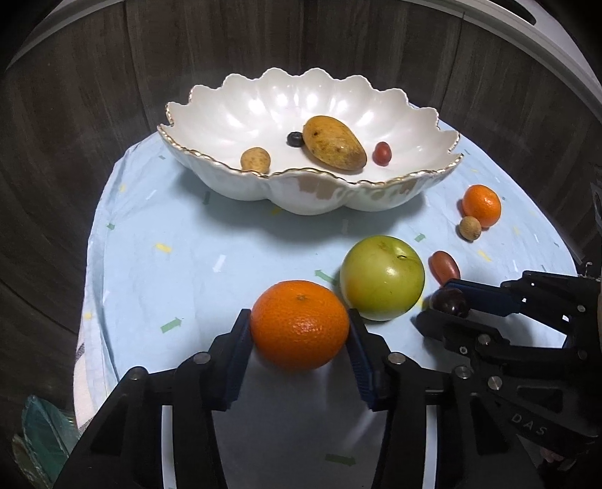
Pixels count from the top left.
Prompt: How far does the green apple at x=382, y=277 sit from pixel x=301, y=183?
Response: 2.3 inches.

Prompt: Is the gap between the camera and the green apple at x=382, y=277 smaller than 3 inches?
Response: No.

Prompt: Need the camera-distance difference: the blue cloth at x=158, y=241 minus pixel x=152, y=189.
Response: -1.4 inches.

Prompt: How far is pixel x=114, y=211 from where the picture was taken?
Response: 6.5 inches.

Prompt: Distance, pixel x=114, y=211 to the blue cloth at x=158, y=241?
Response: 2.9 inches.

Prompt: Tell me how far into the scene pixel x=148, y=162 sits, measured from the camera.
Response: 8.7 inches.

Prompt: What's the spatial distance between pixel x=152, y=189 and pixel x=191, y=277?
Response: 4.6 inches.

